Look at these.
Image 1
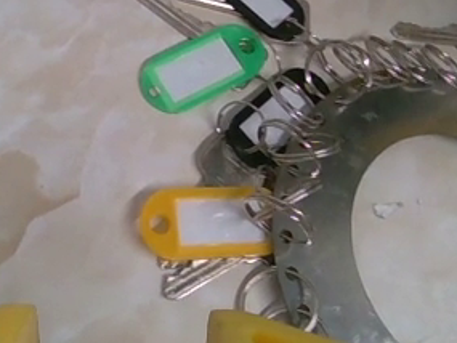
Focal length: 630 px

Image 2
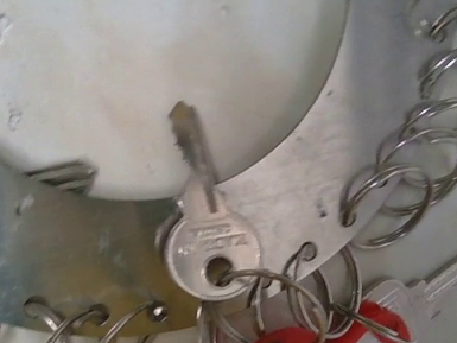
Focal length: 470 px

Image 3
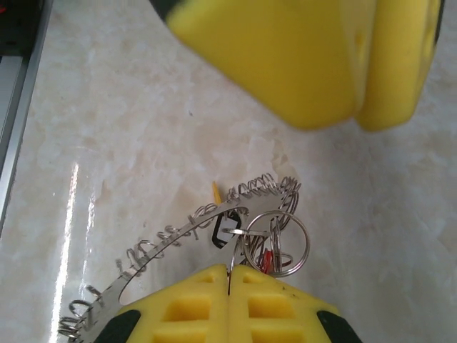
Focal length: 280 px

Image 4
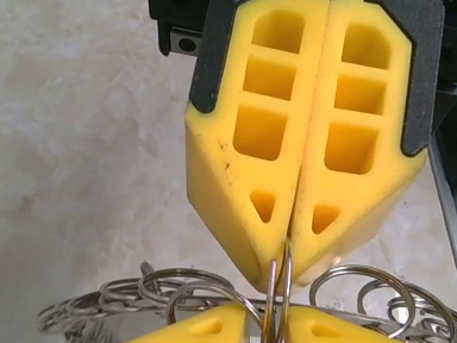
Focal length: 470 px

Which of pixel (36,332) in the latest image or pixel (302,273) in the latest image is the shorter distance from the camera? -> pixel (302,273) in the latest image
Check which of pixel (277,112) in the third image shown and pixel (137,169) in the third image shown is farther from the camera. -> pixel (137,169) in the third image shown
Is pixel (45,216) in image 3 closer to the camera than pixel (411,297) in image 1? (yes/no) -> no
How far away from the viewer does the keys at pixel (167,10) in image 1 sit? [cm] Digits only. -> 22.9
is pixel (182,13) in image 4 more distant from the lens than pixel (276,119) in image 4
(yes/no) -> yes
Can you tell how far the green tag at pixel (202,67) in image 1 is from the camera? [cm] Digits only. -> 22.1
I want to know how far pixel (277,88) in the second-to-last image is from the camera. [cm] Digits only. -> 5.6
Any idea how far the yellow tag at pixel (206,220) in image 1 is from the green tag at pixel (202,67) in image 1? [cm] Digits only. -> 5.5
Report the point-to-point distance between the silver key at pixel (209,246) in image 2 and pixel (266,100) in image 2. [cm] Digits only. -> 3.4
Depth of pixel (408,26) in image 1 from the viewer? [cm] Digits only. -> 26.3
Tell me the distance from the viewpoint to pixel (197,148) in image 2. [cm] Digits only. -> 9.7
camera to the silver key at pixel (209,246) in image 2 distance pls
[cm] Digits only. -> 9.0
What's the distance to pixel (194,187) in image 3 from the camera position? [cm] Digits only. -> 29.3
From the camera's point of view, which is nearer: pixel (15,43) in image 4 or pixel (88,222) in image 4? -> pixel (88,222) in image 4
